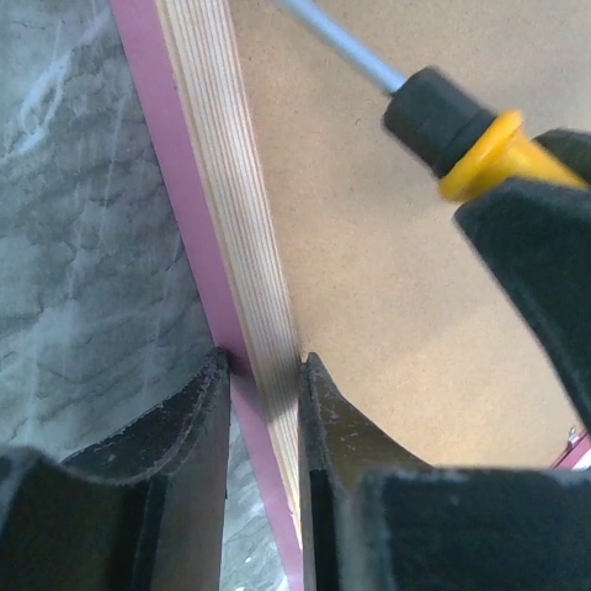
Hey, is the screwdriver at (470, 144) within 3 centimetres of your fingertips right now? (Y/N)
N
